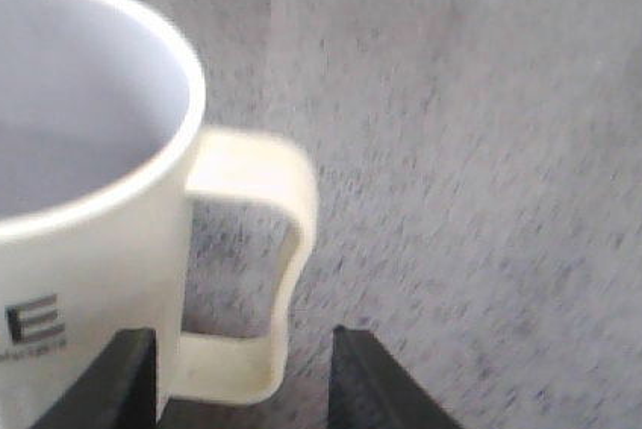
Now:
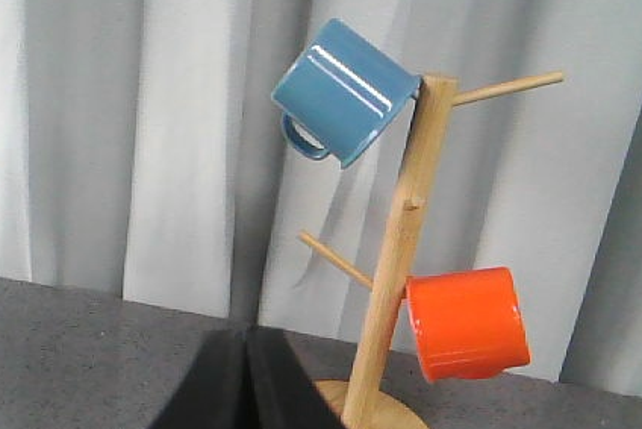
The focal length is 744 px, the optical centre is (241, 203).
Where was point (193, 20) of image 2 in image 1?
out of view
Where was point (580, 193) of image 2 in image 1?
out of view
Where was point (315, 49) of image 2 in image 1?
out of view
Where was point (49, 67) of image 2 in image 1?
out of view
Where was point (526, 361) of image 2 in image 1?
out of view
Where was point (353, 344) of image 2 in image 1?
out of view
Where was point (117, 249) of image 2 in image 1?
out of view
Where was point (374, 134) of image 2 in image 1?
out of view
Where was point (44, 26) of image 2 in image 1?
out of view
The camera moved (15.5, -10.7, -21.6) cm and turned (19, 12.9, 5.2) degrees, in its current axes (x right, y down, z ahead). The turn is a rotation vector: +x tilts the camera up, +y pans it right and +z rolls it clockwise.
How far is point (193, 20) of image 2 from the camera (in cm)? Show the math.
Match in image 1: out of view, so can't triangulate
Depth by eye ~ 59.2 cm
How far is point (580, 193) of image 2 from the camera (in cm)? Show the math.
Match in image 1: out of view, so can't triangulate
Depth by eye ~ 59.9 cm
